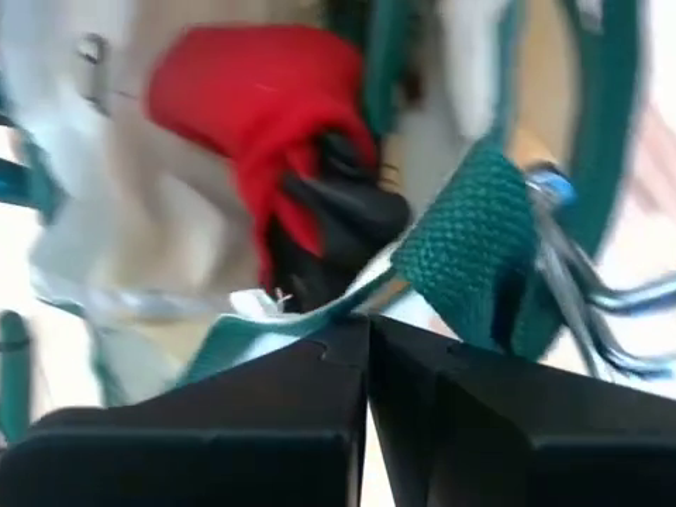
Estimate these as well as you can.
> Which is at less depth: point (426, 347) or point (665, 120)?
point (426, 347)
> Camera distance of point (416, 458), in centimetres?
7 centimeters
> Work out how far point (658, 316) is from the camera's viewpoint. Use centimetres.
20 centimeters
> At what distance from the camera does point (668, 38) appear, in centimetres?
20 centimeters
